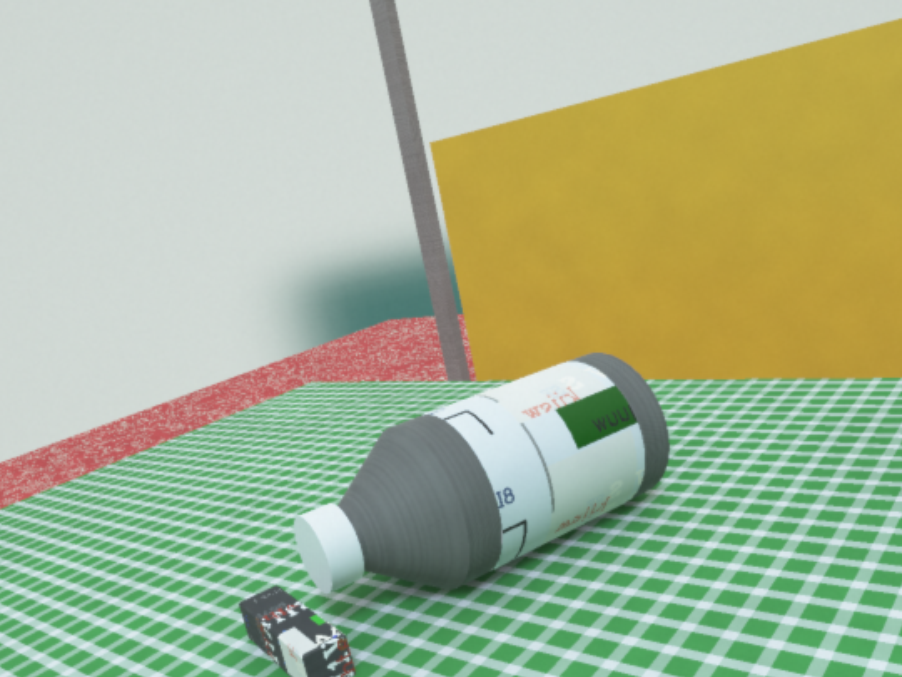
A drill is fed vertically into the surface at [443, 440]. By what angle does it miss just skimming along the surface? About 59°
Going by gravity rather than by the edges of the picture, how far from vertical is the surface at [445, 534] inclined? About 1°
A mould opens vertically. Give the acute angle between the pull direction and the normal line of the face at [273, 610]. About 0°
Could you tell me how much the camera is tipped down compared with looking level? About 10°
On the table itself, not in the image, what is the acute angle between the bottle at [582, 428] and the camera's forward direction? About 59°
